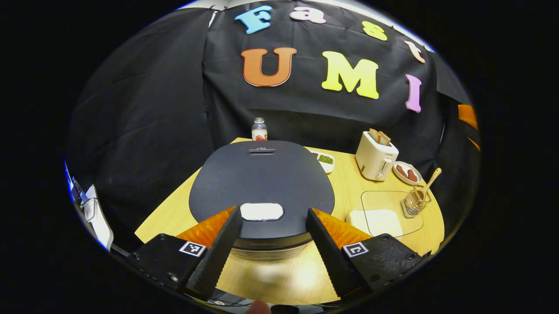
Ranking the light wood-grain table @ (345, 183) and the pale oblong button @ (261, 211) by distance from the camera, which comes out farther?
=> light wood-grain table
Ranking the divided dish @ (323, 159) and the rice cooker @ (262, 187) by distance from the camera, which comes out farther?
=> divided dish
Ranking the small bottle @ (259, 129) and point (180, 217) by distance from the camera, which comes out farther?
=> small bottle @ (259, 129)
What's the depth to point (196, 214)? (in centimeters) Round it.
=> 13
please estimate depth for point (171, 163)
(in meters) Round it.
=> 0.63
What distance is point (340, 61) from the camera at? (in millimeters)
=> 512
